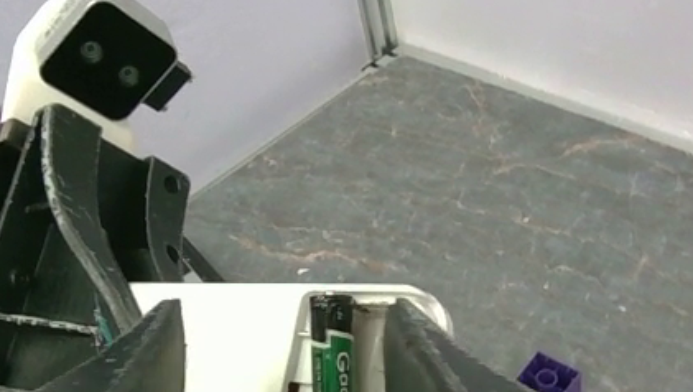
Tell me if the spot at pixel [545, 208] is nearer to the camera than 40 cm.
no
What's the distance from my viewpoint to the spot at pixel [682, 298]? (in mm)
The camera is 550 mm from the spot at pixel [682, 298].
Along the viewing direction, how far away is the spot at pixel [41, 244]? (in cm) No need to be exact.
23 cm.
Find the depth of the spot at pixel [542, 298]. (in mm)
The spot at pixel [542, 298] sits about 576 mm away.
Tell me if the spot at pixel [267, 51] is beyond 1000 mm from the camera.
no
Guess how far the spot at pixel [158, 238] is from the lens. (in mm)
Estimated at 254 mm.
